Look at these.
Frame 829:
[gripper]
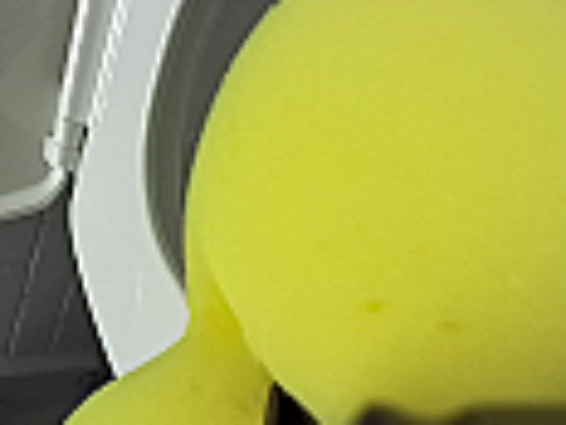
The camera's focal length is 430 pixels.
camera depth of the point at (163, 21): 25.5 centimetres
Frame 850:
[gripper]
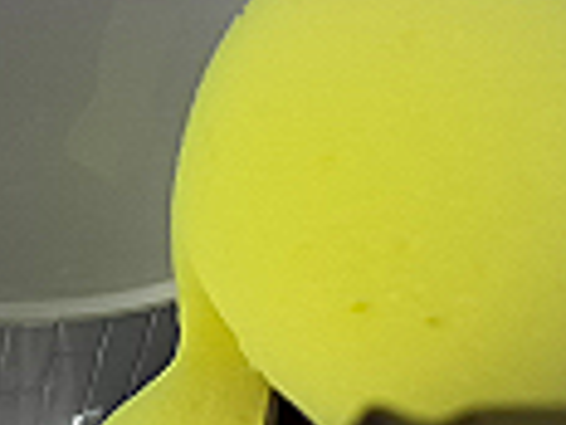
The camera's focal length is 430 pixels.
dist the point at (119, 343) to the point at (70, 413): 19.1 centimetres
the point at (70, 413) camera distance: 85.6 centimetres
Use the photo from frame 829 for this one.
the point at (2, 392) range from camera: 81.2 centimetres
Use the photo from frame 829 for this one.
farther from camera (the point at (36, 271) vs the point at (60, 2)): The point at (36, 271)
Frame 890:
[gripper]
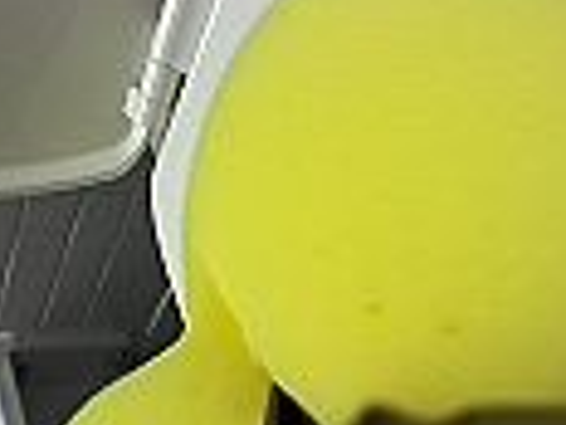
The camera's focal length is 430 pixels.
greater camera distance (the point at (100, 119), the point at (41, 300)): The point at (41, 300)
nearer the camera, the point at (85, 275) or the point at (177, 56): The point at (177, 56)
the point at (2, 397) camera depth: 67.7 centimetres
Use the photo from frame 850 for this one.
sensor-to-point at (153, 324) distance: 86.0 centimetres
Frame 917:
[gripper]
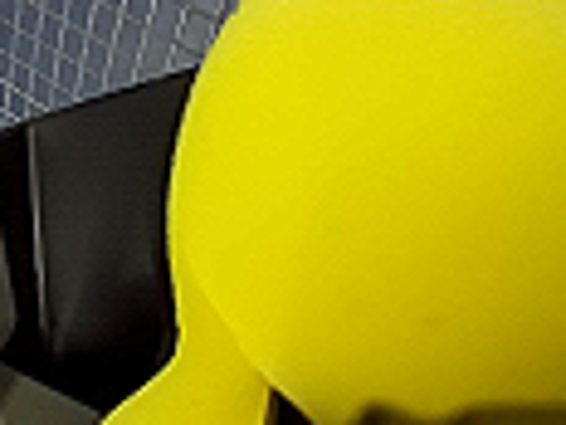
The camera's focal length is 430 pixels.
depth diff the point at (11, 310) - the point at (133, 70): -20.7 centimetres
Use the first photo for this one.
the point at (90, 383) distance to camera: 95.5 centimetres
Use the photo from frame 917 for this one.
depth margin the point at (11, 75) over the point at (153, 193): 36.6 centimetres
